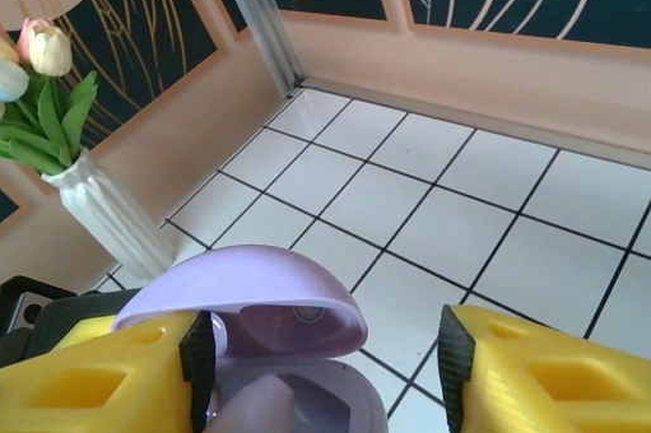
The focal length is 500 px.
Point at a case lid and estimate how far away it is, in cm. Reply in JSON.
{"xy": [287, 325], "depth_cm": 9.5}
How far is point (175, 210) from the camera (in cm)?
70.0
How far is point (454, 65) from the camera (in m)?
0.627
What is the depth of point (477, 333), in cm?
7.7
